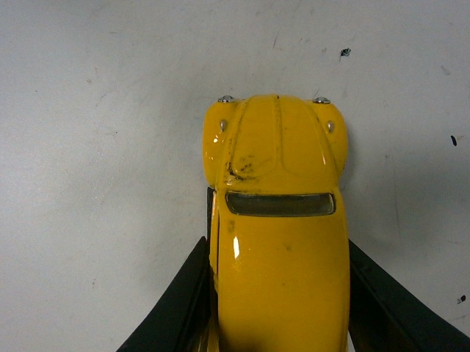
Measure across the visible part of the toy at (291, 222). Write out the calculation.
Physical span ≈ 3.7 cm
Endpoints: (211, 224), (347, 222)
Apparent span = √((347 - 211)² + (224 - 222)²) = 136 px
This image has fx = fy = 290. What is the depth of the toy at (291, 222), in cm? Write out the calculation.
Distance = focal length × physical span / apparent span = 290 × 3.7 / 136 = 7.9 cm
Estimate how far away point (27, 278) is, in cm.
10.5
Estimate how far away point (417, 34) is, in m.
0.115
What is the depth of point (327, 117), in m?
0.093
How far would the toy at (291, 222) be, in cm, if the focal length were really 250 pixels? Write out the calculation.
Distance = focal length × physical span / apparent span = 250 × 3.7 / 136 = 6.8 cm
